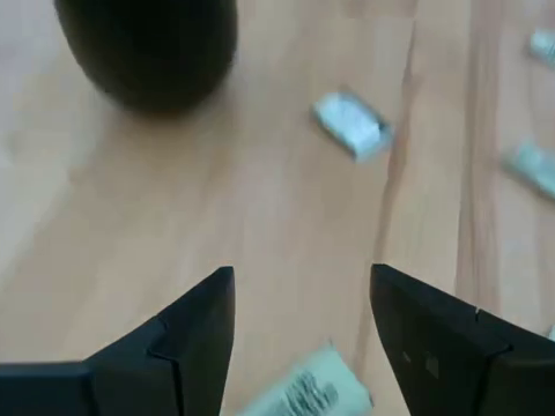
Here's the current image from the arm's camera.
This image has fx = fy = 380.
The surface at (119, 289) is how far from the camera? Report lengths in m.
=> 0.194
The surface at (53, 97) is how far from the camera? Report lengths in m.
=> 0.259
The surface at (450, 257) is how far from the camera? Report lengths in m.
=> 0.217
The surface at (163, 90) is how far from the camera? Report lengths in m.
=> 0.216
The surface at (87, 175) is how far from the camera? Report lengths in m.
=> 0.228
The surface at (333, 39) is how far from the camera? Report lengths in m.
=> 0.310
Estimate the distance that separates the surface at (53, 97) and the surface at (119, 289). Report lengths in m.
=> 0.156
